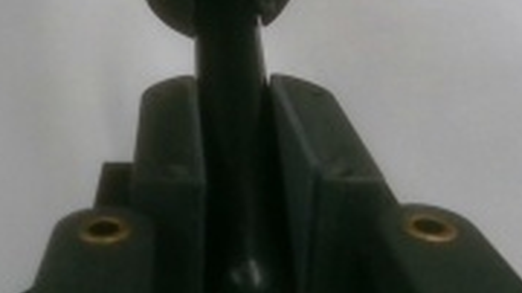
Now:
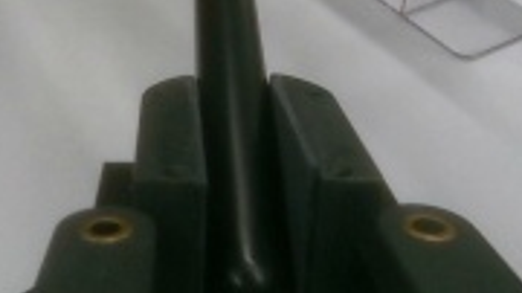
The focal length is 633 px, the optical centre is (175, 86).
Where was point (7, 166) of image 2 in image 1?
hidden
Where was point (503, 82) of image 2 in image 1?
out of view
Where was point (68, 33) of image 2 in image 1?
out of view
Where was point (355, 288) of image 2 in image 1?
on the gripper
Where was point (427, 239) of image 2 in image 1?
on the gripper
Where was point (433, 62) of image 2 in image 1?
out of view
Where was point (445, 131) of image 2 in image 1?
out of view
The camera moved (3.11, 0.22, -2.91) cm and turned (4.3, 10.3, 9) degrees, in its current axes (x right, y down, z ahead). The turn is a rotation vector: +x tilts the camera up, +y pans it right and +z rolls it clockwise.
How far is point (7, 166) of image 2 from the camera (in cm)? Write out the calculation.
Same point in image 1: hidden, so can't triangulate
Depth by eye: about 26.1 cm
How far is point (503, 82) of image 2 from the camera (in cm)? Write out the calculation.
Same point in image 1: out of view, so can't triangulate
Depth by eye: about 28.3 cm
